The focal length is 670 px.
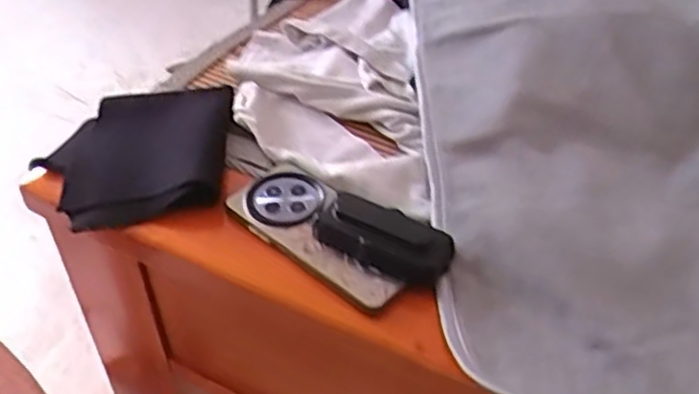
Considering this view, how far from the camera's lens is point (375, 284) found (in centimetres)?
50.6

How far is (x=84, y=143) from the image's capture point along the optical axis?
2.142 feet

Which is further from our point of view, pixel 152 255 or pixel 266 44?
pixel 266 44

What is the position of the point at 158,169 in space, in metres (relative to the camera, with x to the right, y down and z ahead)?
(-0.179, -0.026, 0.626)

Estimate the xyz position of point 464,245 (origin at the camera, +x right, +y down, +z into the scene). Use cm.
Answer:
(9.1, 3.9, 53.2)

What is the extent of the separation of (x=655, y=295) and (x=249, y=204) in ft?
1.081

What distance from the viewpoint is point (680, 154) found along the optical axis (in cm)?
59.4

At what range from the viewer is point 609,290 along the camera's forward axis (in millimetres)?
490

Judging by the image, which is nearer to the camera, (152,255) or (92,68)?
(152,255)

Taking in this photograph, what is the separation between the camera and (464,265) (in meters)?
0.520

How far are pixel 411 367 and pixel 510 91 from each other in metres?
0.291

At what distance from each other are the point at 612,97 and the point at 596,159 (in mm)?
80

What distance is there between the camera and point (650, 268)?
0.505 m

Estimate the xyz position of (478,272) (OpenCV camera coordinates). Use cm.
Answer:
(10.0, 5.8, 51.5)

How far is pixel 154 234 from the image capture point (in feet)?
1.846

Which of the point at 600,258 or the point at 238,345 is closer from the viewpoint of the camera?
the point at 600,258

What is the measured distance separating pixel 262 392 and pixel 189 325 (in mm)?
101

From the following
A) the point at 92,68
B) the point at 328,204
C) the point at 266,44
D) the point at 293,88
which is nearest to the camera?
the point at 328,204

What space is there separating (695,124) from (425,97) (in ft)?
0.827

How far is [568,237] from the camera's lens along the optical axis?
1.707 feet

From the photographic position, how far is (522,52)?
656mm

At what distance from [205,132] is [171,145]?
36 millimetres

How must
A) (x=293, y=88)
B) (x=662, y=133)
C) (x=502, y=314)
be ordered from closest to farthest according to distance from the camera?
(x=502, y=314) → (x=662, y=133) → (x=293, y=88)
